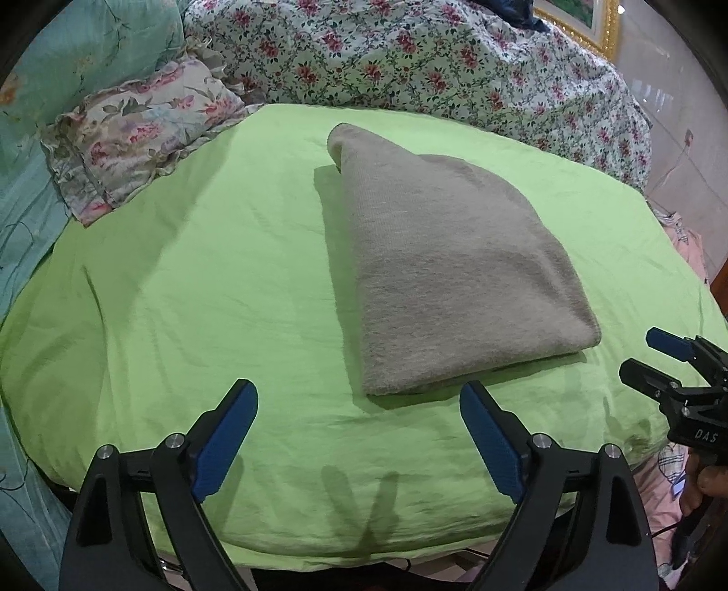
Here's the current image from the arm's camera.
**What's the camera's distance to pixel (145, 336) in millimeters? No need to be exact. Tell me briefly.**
From where the picture was taken, pixel (145, 336) is about 184 mm away.

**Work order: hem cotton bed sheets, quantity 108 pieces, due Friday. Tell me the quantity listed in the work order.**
108 pieces

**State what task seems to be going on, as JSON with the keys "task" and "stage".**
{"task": "folding a piece of cloth", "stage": "cloth lying partly folded, not gripped"}

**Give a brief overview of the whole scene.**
A greyish-brown piece of fabric lies on a bright green sheet, with the jaws of a black gripper in the foreground. Floral fabrics and a floral pillow sit around the back and left edges. At the right, a hand holds another black gripper with blue pads.

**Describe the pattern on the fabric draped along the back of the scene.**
Red flowers with green leaves on white

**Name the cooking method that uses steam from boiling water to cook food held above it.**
Steaming

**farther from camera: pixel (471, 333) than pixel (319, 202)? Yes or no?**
No

